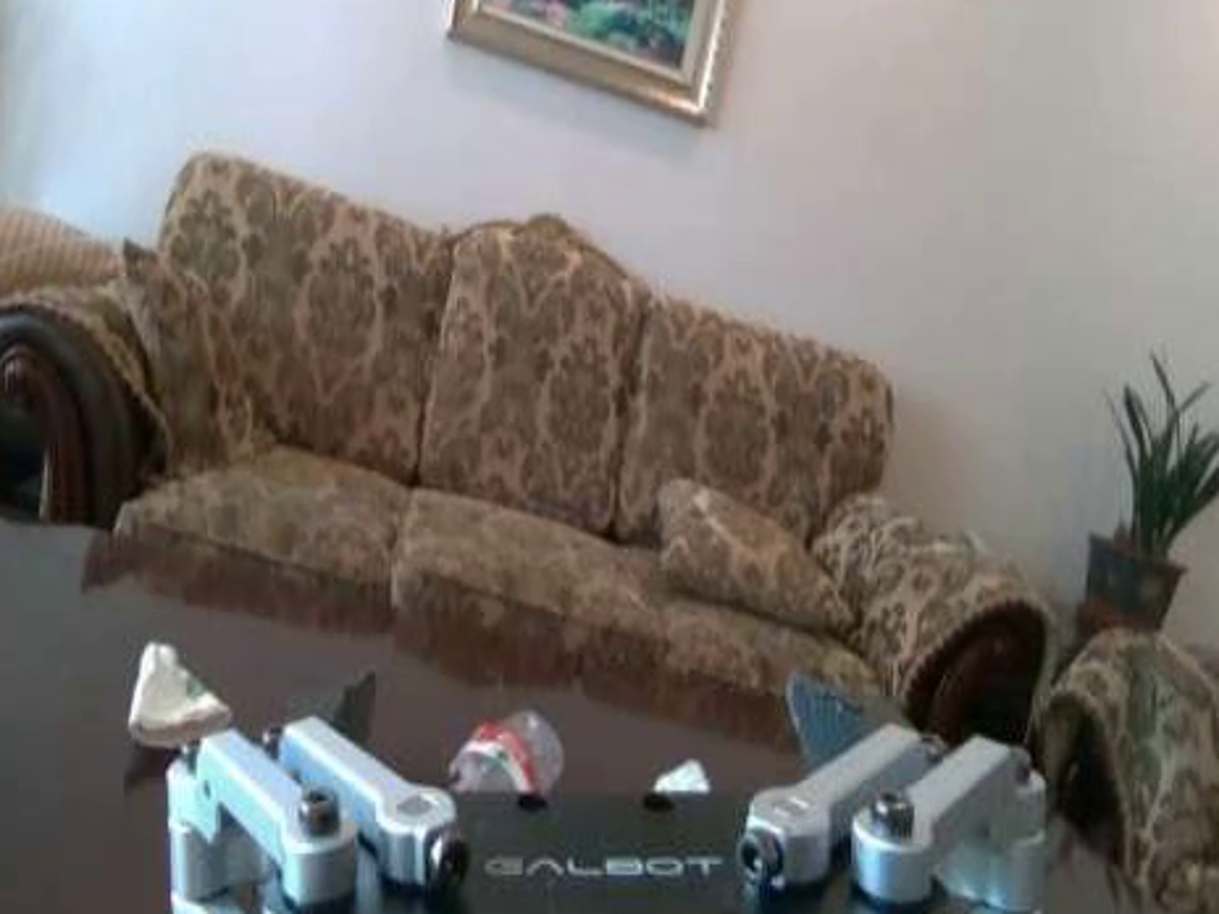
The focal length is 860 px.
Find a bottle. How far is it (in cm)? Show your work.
Pixel: (513, 755)
Edge pixels: (461, 750), (563, 753)
Span in the image = sqrt((563 - 461)^2 + (753 - 750)^2) = 102 px
True span ≈ 11.0 cm
Distance from the camera = focal length * true span / span in the image = 860 * 11.0 / 102 = 92.7 cm
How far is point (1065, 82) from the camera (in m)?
2.69
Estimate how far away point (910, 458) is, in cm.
274.9
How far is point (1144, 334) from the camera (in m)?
2.79
